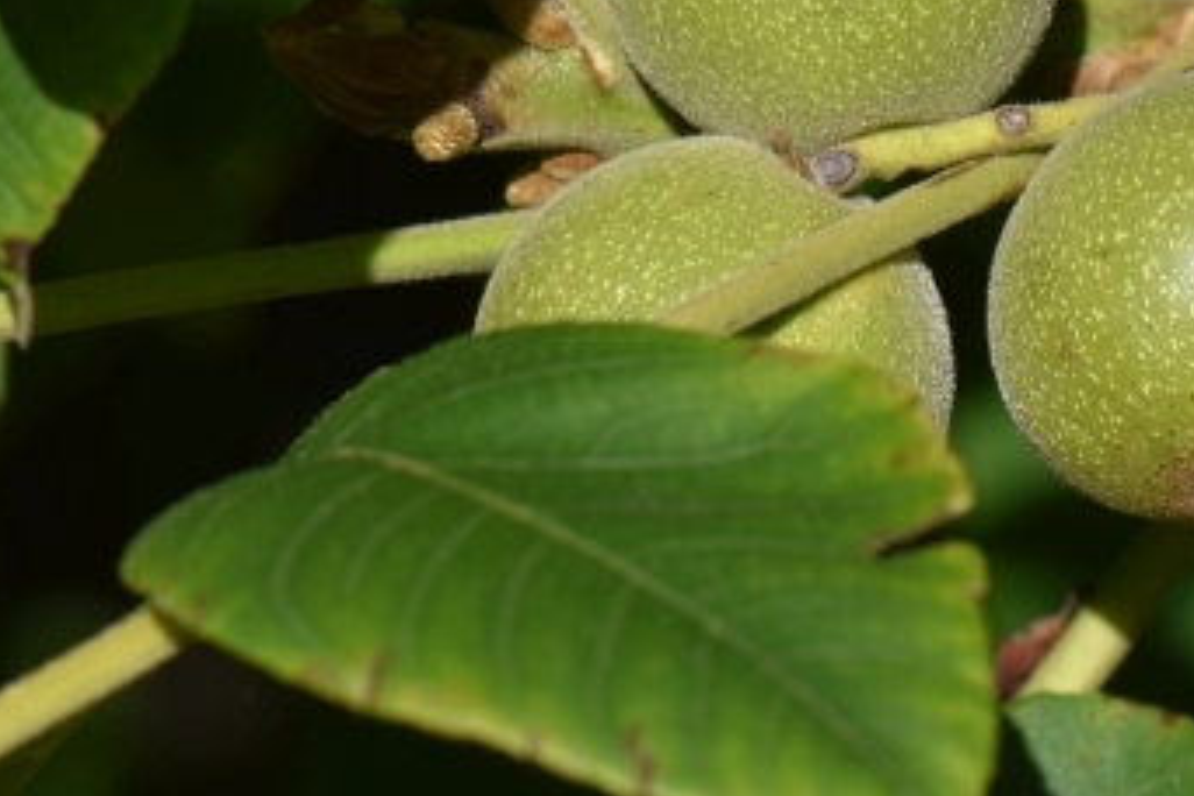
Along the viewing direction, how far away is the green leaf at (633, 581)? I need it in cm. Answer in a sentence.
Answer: The depth is 28.4cm.
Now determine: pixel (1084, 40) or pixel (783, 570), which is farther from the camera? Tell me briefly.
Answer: Farther: pixel (1084, 40)
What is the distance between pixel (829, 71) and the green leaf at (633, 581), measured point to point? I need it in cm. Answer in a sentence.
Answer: That's roughly 7.2cm.
